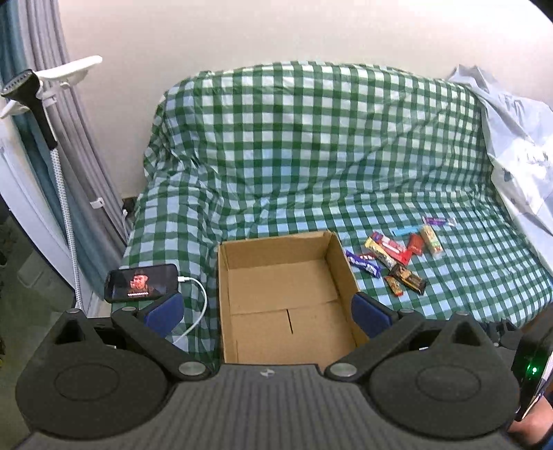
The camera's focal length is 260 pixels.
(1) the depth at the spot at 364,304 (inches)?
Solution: 4.7
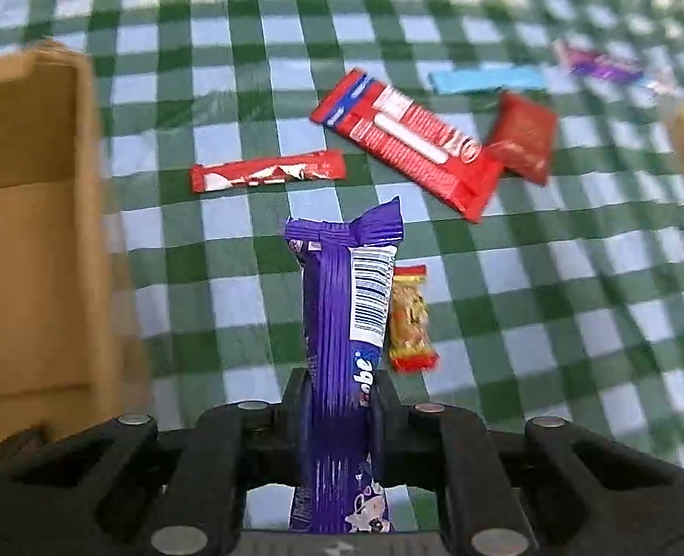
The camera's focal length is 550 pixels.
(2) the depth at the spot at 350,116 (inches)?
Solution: 14.9
